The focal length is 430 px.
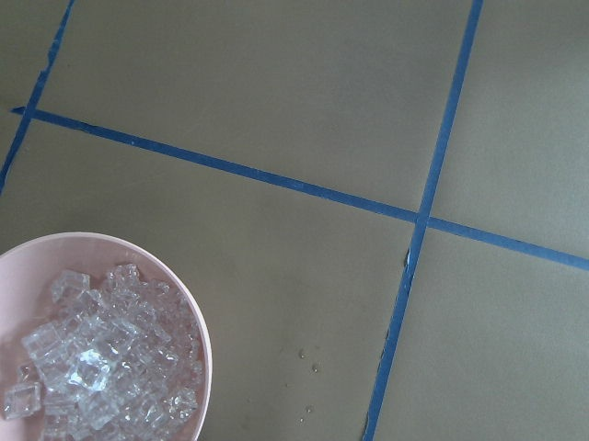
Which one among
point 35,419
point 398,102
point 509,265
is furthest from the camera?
point 398,102

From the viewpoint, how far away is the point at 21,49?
0.44 metres

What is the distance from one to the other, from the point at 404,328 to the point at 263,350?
0.13 meters

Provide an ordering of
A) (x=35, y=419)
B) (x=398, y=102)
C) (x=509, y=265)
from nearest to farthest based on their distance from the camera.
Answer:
1. (x=35, y=419)
2. (x=509, y=265)
3. (x=398, y=102)

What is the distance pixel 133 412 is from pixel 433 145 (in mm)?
350

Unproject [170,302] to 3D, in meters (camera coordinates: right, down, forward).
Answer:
(-0.105, 0.070, 0.358)

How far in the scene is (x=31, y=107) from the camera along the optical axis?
42.8 cm

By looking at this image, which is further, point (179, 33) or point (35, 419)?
point (179, 33)

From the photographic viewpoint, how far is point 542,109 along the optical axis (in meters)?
0.41

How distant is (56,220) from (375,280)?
309mm

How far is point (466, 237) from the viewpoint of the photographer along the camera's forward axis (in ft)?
1.30

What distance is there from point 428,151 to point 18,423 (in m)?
0.42

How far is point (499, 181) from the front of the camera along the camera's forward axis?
1.319 ft

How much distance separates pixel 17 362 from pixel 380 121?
385mm

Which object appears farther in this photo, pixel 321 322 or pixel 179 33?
pixel 179 33

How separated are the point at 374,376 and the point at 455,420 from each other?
79 mm

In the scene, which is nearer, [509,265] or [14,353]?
[14,353]

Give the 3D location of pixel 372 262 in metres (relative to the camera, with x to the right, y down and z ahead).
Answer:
(0.071, 0.040, 0.394)

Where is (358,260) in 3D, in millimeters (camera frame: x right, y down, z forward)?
(58, 38, 395)

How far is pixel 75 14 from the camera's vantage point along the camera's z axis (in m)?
0.44

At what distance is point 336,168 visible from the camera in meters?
0.41

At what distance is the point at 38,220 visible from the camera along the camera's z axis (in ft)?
1.34

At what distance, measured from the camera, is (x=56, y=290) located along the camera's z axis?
1.180ft
